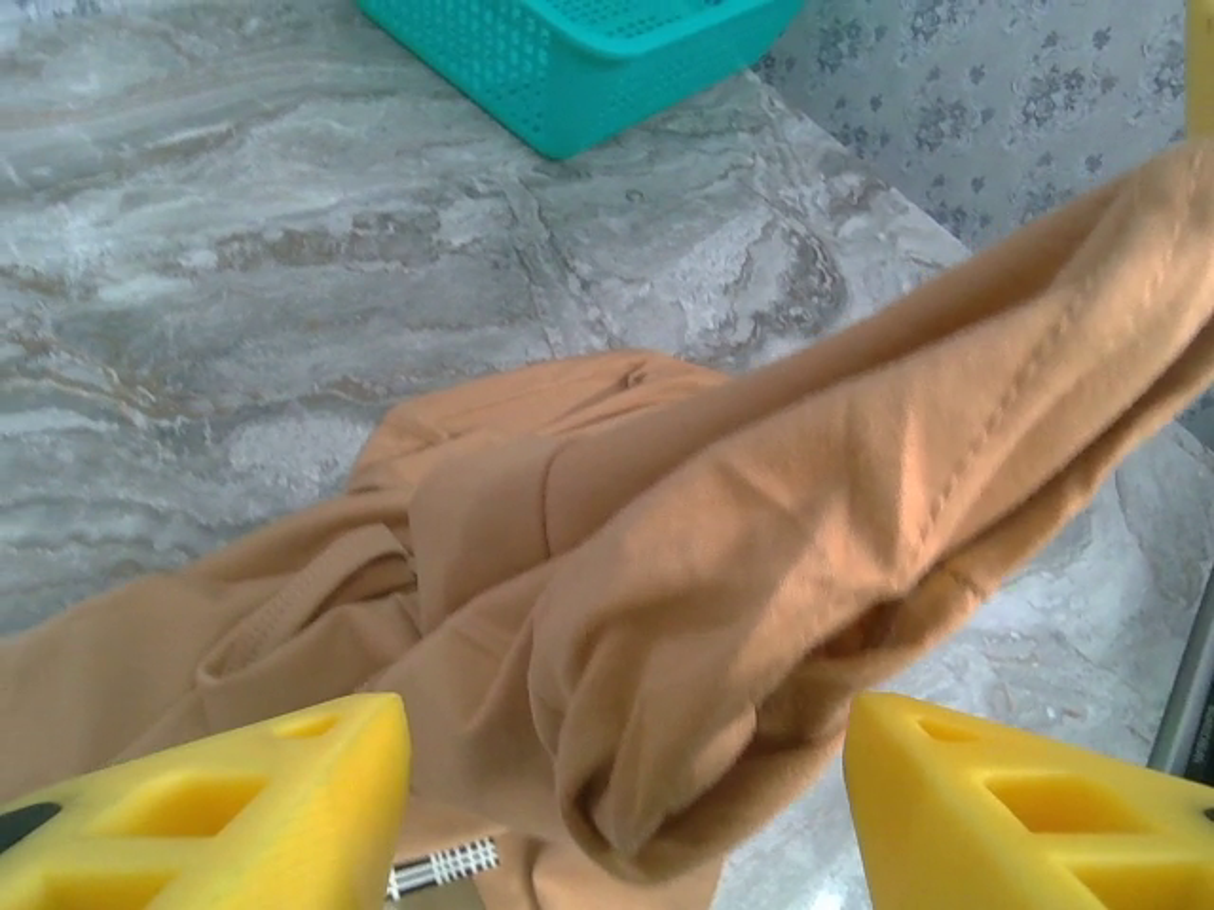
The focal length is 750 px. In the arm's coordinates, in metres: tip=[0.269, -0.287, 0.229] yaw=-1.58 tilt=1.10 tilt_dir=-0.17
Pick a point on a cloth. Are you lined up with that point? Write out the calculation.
Cloth: pixel (626, 573)
Where the gripper would land if it went straight down: (458, 886)
Offset right in the picture: about 0.002 m
Offset up in the picture: about 0.026 m
Picture right, in the arm's axes = (cos(yaw), sin(yaw)) = (cos(-1.58), sin(-1.58)) = (-0.009, -1.000)
Picture up, in the arm's axes = (-sin(yaw), cos(yaw)) = (1.000, -0.009)
Move = offset right * picture right + offset up * picture up = 0.002 * (-0.009, -1.000) + 0.026 * (1.000, -0.009) = (0.026, -0.002) m
Target = tip + move = (0.269, -0.287) + (0.026, -0.002) = (0.295, -0.289) m
Distance to move = sqrt(0.026^2 + (-0.002)^2) = 0.026 m
Lined up (within 0.02 m)? 0.026 >= 0.02, so no
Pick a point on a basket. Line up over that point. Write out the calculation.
Basket: pixel (566, 71)
Where the gripper would land if it went straight down: (458, 886)
Offset right in the picture: about 0.002 m
Offset up in the picture: about 0.390 m
Picture right, in the arm's axes = (cos(yaw), sin(yaw)) = (cos(-1.58), sin(-1.58)) = (-0.009, -1.000)
Picture up, in the arm's axes = (-sin(yaw), cos(yaw)) = (1.000, -0.009)
Move = offset right * picture right + offset up * picture up = 0.002 * (-0.009, -1.000) + 0.390 * (1.000, -0.009) = (0.390, -0.006) m
Target = tip + move = (0.269, -0.287) + (0.390, -0.006) = (0.659, -0.293) m
Distance to move = sqrt(0.390^2 + (-0.006)^2) = 0.390 m
Lined up already (within 0.02 m)? 0.390 >= 0.02, so no
